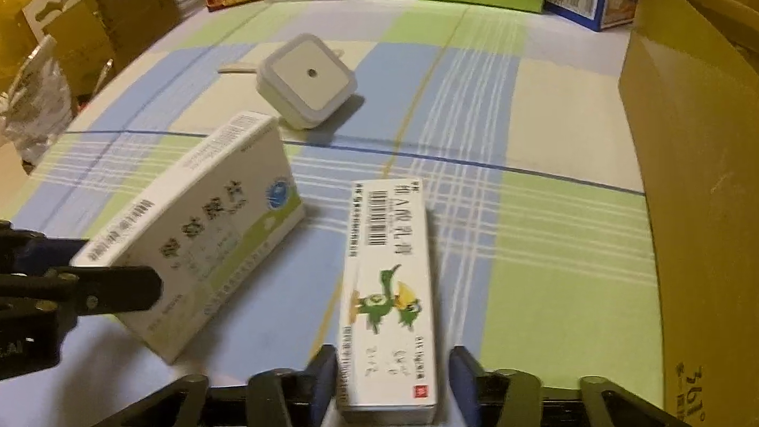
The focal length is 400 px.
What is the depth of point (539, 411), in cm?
7.7
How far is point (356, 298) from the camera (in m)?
0.150
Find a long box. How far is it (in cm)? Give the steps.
Location: (386, 300)
Edge pixels: (340, 301), (432, 301)
Size in pixels = 432 - 340 = 92 px
Actual size ~ 3.4 cm
Depth = focal length * actual size / size in pixels = 400 * 3.4 / 92 = 14.8 cm
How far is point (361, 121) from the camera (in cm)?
29.1
